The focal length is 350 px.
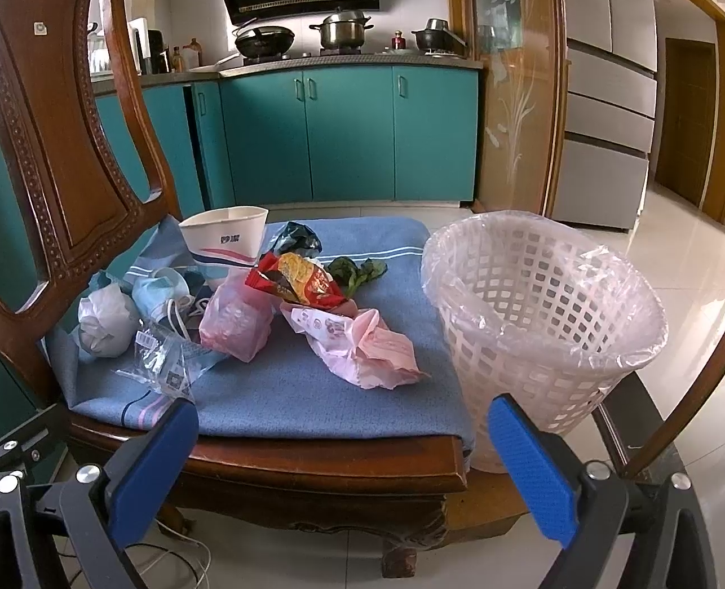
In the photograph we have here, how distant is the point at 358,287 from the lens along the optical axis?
0.38 meters

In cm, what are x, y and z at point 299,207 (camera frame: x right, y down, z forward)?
(-32.8, -45.9, 177.2)

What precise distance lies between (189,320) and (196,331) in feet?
0.05

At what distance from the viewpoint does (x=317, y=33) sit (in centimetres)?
153.4

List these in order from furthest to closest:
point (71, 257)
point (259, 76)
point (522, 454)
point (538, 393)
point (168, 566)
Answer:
point (259, 76)
point (168, 566)
point (71, 257)
point (538, 393)
point (522, 454)

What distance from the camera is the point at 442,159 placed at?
1.63 meters

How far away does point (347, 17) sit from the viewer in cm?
137.6

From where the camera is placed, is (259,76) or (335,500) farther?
(259,76)

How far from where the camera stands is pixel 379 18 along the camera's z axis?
61.66 inches

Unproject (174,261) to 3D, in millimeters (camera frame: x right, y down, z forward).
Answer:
(-286, -51, 474)

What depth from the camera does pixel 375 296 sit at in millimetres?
368

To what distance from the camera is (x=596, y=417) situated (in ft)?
2.25

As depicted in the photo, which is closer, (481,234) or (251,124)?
(481,234)

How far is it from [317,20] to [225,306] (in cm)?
198.9

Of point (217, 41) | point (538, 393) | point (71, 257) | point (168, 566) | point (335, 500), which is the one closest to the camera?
point (335, 500)

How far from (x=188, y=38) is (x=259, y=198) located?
4.132ft

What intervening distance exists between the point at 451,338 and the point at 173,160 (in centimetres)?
122.6

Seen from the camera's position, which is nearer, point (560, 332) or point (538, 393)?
point (538, 393)

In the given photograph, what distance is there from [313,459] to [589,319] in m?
0.39

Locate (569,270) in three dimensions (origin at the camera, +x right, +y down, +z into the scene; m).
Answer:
(0.285, -0.034, 0.418)

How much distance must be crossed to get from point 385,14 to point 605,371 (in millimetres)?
2171

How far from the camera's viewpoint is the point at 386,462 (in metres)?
0.21

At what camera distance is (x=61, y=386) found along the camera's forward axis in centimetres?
23.6
